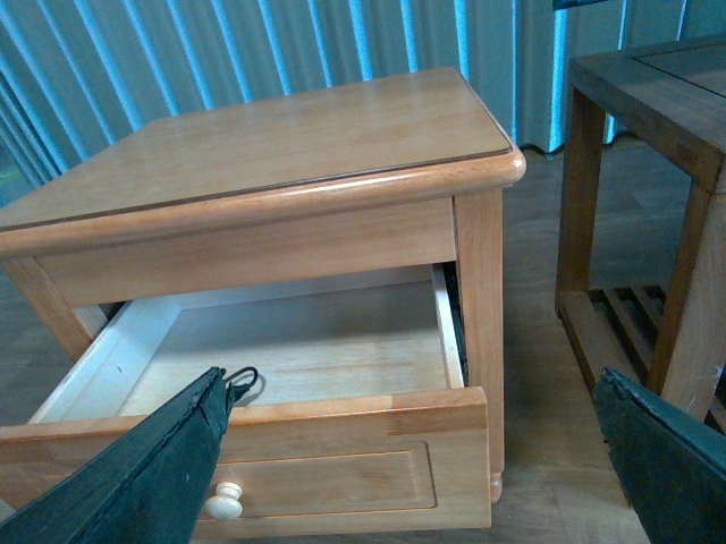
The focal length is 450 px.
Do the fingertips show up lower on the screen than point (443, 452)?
No.
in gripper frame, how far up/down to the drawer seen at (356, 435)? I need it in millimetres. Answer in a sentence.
The up/down offset of the drawer seen at (356, 435) from the tool axis, in the gripper's own frame, is 160 mm down.
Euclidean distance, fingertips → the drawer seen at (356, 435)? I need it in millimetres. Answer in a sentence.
The gap between the jaw tips and the drawer seen at (356, 435) is about 201 mm.
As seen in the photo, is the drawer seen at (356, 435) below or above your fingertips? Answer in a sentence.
The drawer seen at (356, 435) appears below the fingertips in the photo.
